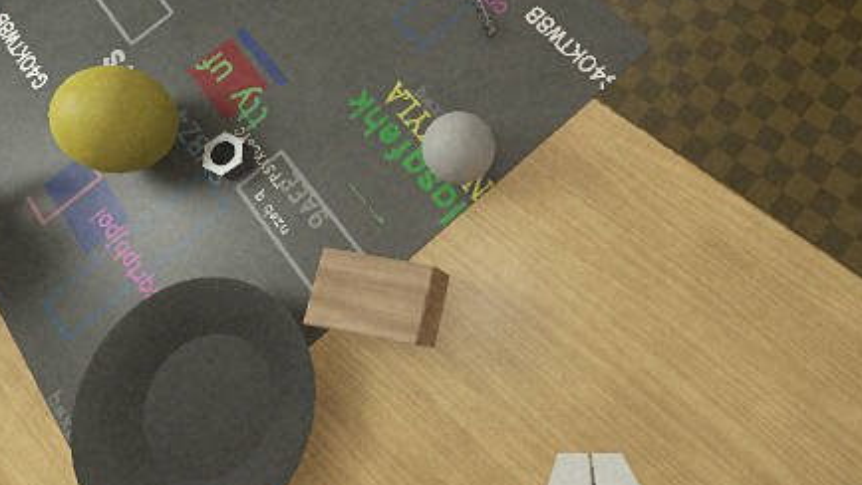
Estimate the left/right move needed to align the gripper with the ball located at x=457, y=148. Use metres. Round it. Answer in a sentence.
To be in line with the ball located at x=457, y=148, the fingertips should slide 0.05 m to the left.

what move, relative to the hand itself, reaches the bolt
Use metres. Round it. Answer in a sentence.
The fingertips will meet the bolt after a gripper-frame move of 0.05 m to the left, 0.06 m up and 0.32 m forward.

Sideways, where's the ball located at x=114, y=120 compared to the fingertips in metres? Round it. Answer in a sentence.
Laterally, the ball located at x=114, y=120 lies away from the gripper tips by 0.25 m to the left.

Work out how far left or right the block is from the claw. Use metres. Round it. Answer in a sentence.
Measured sideways from the fingers, the position of the block is 0.09 m to the left.

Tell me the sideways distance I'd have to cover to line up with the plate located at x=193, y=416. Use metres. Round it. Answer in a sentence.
The left/right displacement of the plate located at x=193, y=416 relative to the tool tip is 0.20 m to the left.

